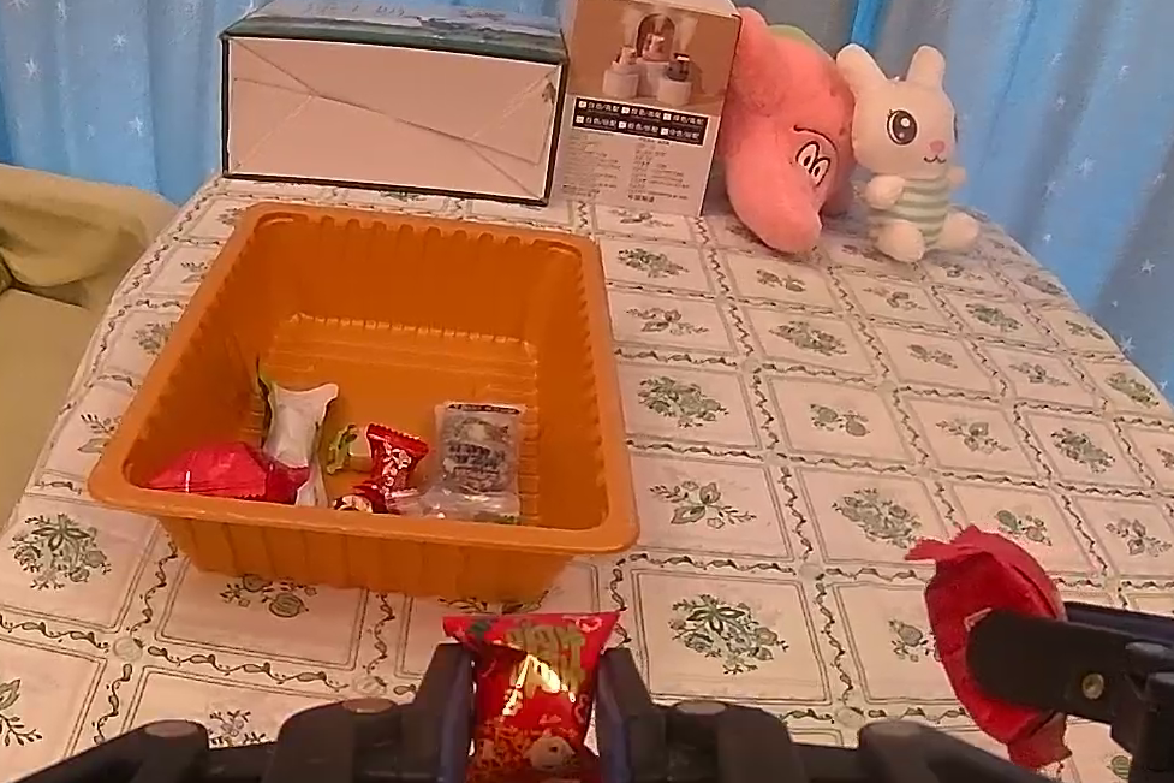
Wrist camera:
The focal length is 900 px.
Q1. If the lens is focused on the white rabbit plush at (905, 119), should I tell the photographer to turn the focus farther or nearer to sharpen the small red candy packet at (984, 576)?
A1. nearer

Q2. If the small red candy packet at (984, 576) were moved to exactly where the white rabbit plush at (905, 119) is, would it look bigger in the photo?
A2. no

